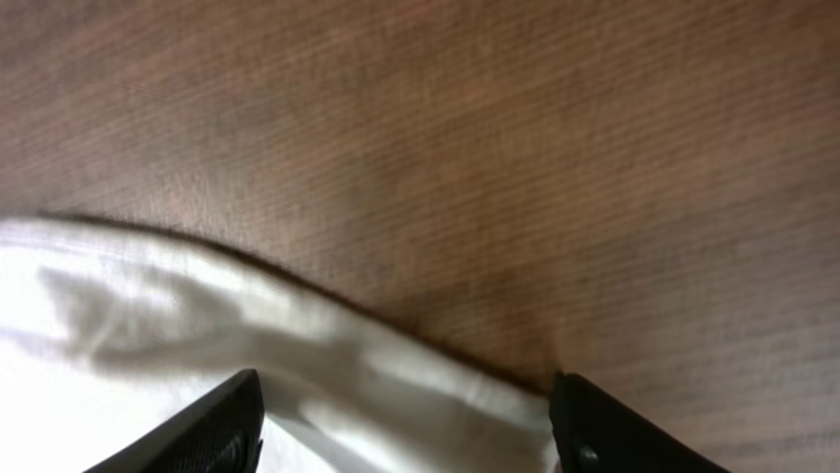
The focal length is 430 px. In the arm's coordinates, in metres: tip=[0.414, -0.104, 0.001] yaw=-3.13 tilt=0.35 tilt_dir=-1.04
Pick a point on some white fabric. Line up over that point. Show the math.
White fabric: at (141, 315)
Spot straight below the gripper: (424, 368)
Offset right in the picture ≈ -0.084 m
Offset up in the picture ≈ 0.007 m
Picture right, in the arm's axes = (cos(yaw), sin(yaw)) = (cos(-3.13), sin(-3.13)) = (-1.000, -0.012)
Picture up, in the arm's axes = (-sin(yaw), cos(yaw)) = (0.012, -1.000)
Move = offset right · picture right + offset up · picture up = -0.084 · (-1.000, -0.012) + 0.007 · (0.012, -1.000) = (0.084, -0.006) m
Target = tip + move = (0.414, -0.104) + (0.084, -0.006) = (0.498, -0.110) m
Length of the move = √(0.084² + (-0.006)²) = 0.084 m
Already lined up (within 0.02 m)? 0.084 ≥ 0.02, so no
